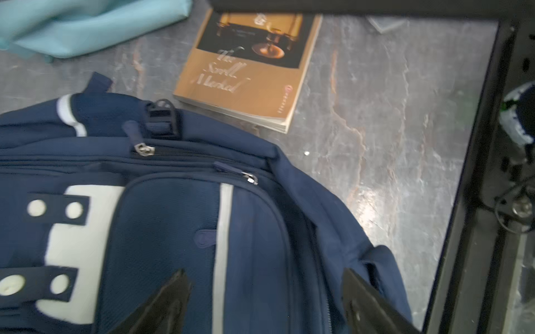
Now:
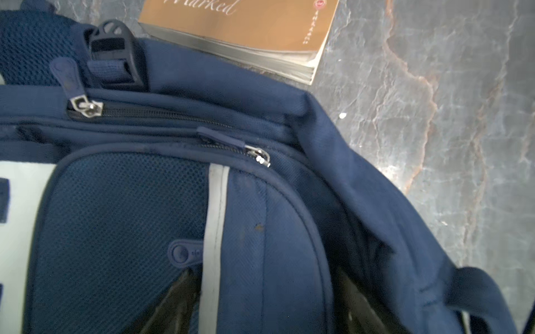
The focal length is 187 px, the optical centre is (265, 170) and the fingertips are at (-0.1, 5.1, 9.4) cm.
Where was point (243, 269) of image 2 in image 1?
[241, 245]
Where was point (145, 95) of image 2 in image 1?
[180, 142]
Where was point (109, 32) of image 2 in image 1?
[161, 106]
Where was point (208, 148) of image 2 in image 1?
[220, 174]
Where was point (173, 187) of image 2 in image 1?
[199, 198]
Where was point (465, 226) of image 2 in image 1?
[388, 224]
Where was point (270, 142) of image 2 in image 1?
[257, 169]
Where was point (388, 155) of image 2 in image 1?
[336, 178]
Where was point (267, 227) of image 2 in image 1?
[255, 220]
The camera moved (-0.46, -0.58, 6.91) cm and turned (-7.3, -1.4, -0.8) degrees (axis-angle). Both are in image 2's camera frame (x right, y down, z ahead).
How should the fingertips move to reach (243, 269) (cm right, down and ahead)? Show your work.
Same point in image 1: (241, 245)
Lens distortion: small
With the camera's turn undone = (241, 245) rotated by (7.3, 1.4, 0.8) degrees = (246, 218)
Parallax in y = 218 - 269 = -51 px
Pixels from centre = 218 - 170 = 48 px
Depth = (focal length · move down - pixels from centre · move ahead) / parallax = (187 · (-0.58) - 48 · 6.91) / (-51) = (-108.46 - 331.68) / (-51) = -440.14 / (-51) = 8.6 cm
Right of the camera ≈ -1.0 cm
Down from the camera ≈ 4.3 cm
From the fingertips = (right, down, depth) - fingertips = (-1.0, 4.3, 8.6) - (-0.1, 5.1, 9.4) = (-0.9, -0.8, -0.8) cm
Is that point where the fingertips would close? maybe
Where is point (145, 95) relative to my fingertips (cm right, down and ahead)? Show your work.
Same point in image 1: (180, 142)
Lens distortion: small
With the camera's turn undone = (180, 142) rotated by (7.3, 1.4, 0.8) degrees = (184, 116)
Parallax in x = 184 - 145 = 39 px
Pixels from centre = 184 - 265 = -81 px
Depth = (focal length · move right - pixels from centre · move ahead) / parallax = (187 · (-0.46) - (-81) · 6.91) / 39 = (-86.02 - (-559.71)) / 39 = 473.69 / 39 = 12.1 cm
Right of the camera ≈ -7.7 cm
Down from the camera ≈ -4.6 cm
From the fingertips = (right, down, depth) - fingertips = (-7.7, -4.6, 12.1) - (-0.1, 5.1, 9.4) = (-7.6, -9.7, 2.7) cm
Is that point where the fingertips would close? no
